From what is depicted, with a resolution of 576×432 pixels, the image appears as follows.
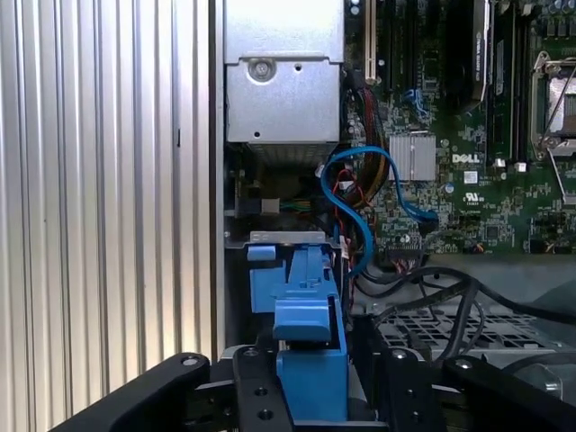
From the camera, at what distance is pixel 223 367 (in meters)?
0.116

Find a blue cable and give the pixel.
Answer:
[328,184]

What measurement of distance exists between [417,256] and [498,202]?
96mm

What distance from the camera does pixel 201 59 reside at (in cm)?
35.9

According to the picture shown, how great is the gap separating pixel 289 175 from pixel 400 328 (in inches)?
6.76

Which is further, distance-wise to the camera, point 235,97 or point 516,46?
point 516,46

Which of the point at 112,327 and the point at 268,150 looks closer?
the point at 268,150

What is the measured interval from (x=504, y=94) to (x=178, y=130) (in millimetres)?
309

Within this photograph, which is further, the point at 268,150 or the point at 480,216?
the point at 480,216

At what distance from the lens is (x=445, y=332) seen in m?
0.306

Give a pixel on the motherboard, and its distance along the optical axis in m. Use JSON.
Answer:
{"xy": [468, 180], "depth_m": 0.341}

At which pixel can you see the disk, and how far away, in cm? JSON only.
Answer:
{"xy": [306, 319], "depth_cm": 11.6}

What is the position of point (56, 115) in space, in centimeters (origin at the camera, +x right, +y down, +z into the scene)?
(-23.4, -10.6, 35.7)

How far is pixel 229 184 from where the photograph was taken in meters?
0.226

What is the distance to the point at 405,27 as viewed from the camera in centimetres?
33.3

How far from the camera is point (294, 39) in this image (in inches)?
7.63

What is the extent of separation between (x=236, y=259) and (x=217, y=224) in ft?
0.094

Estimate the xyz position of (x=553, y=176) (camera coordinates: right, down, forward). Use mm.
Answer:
(259, -43, 343)

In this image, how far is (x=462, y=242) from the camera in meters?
0.346

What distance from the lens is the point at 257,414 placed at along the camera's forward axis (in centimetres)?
8.2
